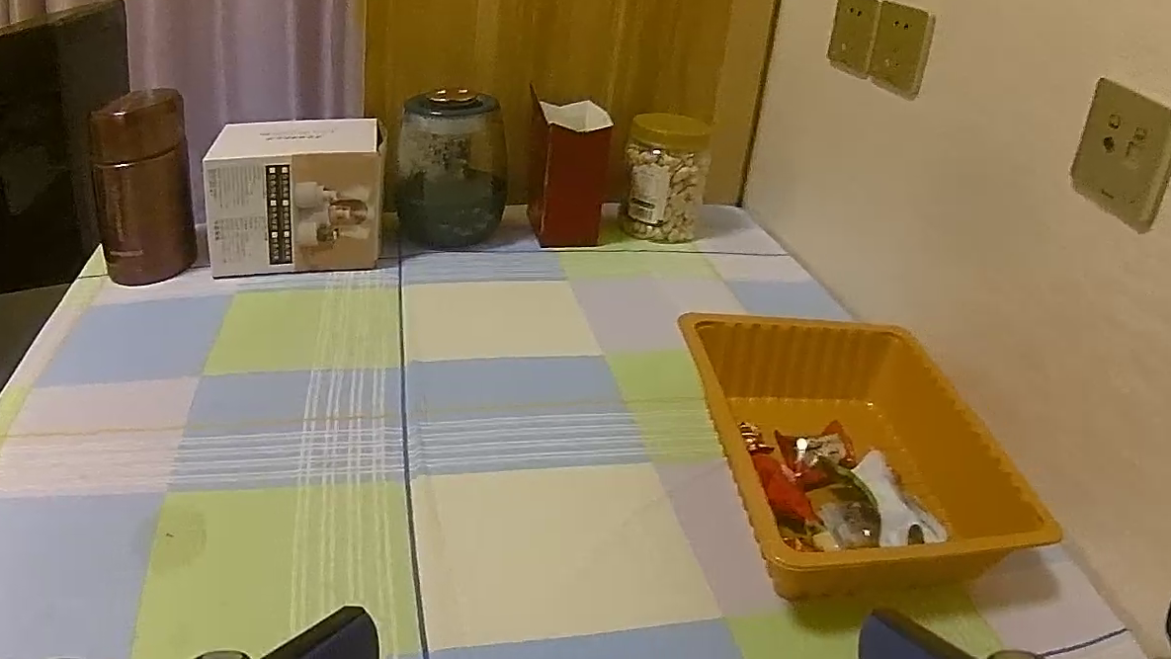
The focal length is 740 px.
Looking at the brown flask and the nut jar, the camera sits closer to the brown flask.
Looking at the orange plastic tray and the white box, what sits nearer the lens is the orange plastic tray.
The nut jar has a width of 3.5 inches.
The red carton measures 3.0 inches across.
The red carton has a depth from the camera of 29.6 inches.
